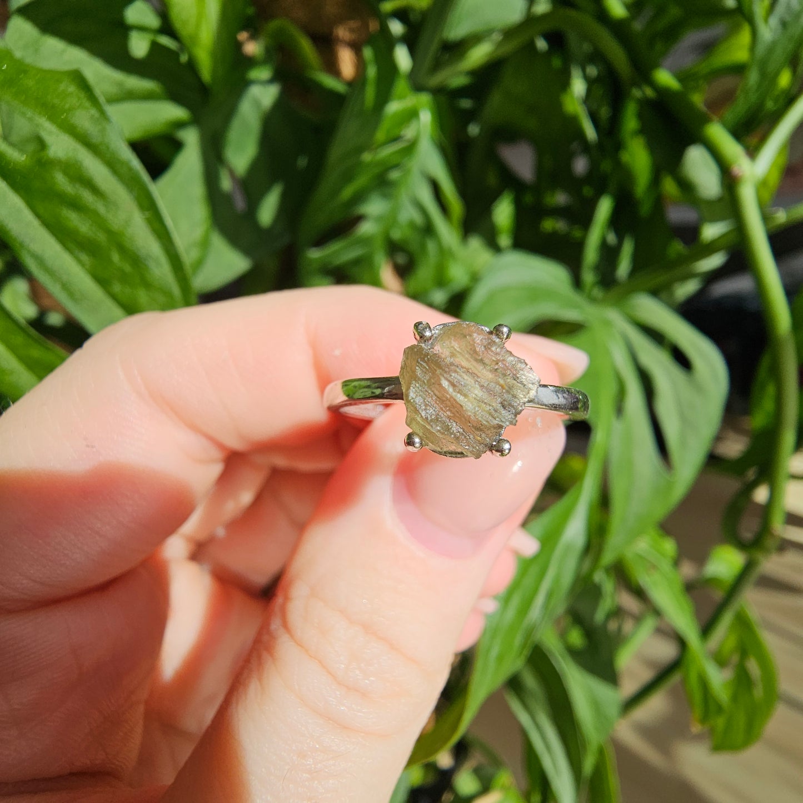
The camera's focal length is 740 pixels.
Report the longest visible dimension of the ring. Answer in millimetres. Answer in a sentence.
It's 20 mm long.
